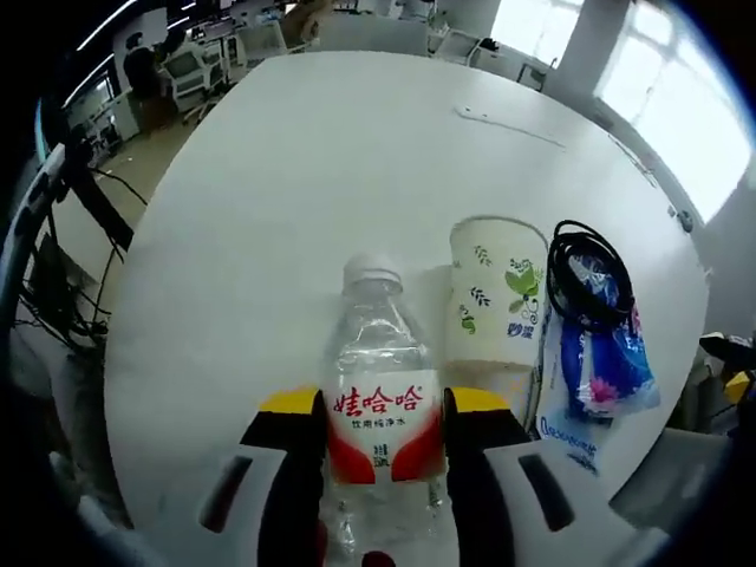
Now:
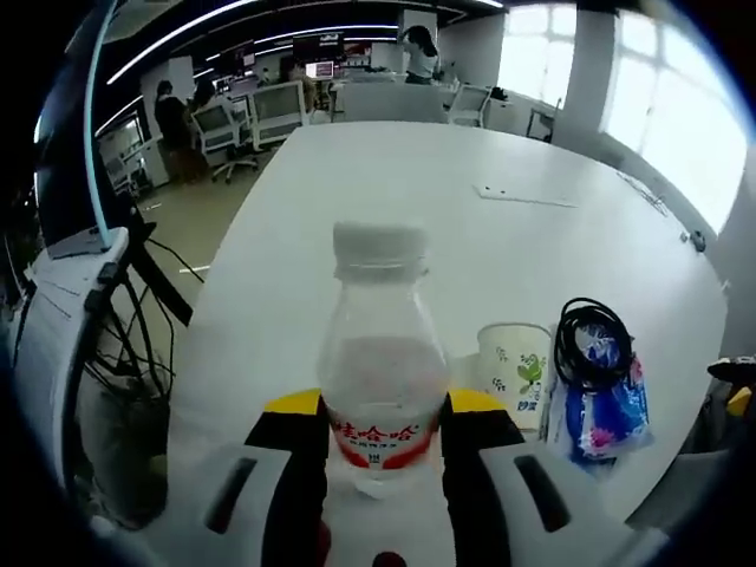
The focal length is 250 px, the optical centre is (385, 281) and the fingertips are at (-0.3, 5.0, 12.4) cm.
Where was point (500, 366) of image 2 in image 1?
[481, 273]
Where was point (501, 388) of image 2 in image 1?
[483, 301]
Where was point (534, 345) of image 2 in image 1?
[527, 248]
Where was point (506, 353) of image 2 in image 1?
[488, 255]
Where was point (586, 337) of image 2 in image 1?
[581, 267]
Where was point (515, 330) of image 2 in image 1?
[501, 225]
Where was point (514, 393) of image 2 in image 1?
[502, 311]
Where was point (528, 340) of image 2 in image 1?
[519, 241]
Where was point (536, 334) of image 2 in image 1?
[529, 236]
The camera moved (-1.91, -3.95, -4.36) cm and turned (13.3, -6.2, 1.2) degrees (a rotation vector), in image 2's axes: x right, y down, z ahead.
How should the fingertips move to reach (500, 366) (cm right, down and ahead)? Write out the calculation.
Match in image 1: (481, 273)
Lens distortion: too large to triangulate
Estimated depth ≈ 15.6 cm
Right of the camera ≈ 8.1 cm
Down from the camera ≈ 6.0 cm
Offset = (right, down, depth) - fingertips = (8.1, 6.0, 15.6) - (-0.3, 5.0, 12.4) = (8.4, 1.0, 3.2) cm
Between the fingers? no
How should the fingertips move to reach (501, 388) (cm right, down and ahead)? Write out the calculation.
Match in image 1: (483, 301)
Lens distortion: too large to triangulate
Estimated depth ≈ 14.8 cm
Right of the camera ≈ 8.0 cm
Down from the camera ≈ 7.3 cm
Offset = (right, down, depth) - fingertips = (8.0, 7.3, 14.8) - (-0.3, 5.0, 12.4) = (8.3, 2.3, 2.4) cm
Between the fingers? no
